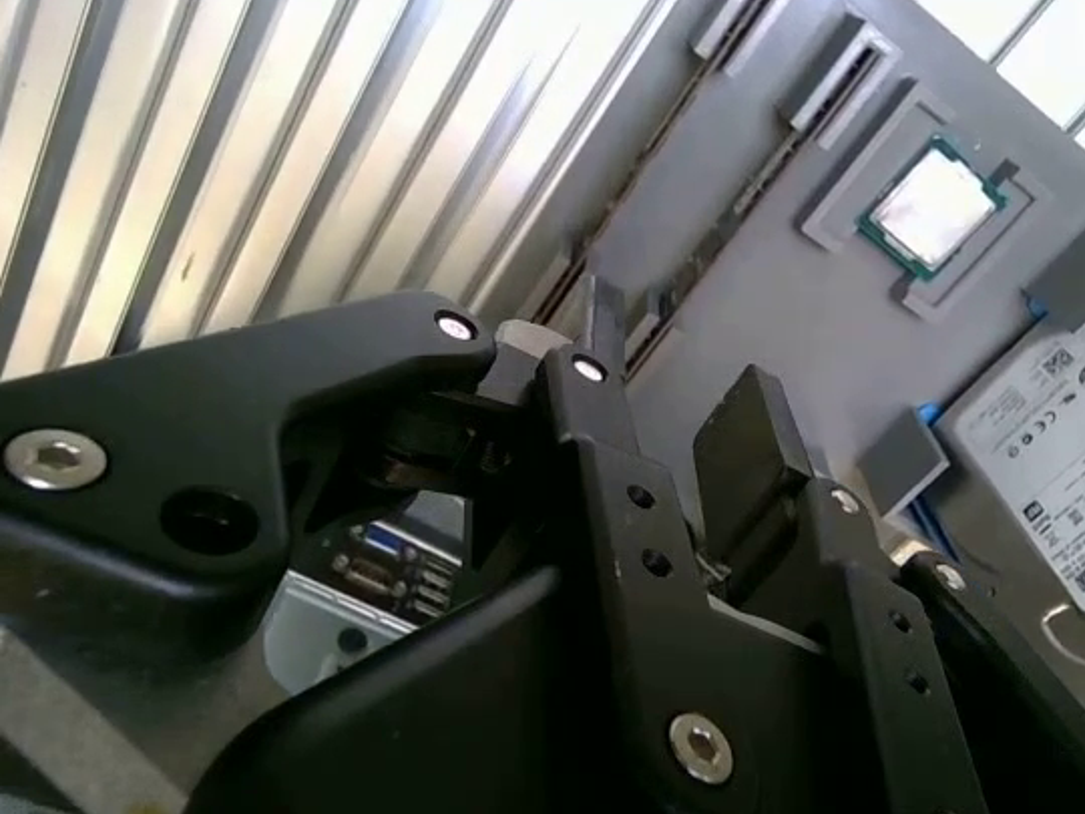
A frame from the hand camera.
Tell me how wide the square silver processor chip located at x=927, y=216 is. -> Best guess: 3.6cm.
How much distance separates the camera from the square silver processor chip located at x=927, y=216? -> The camera is 26.4cm from the square silver processor chip located at x=927, y=216.
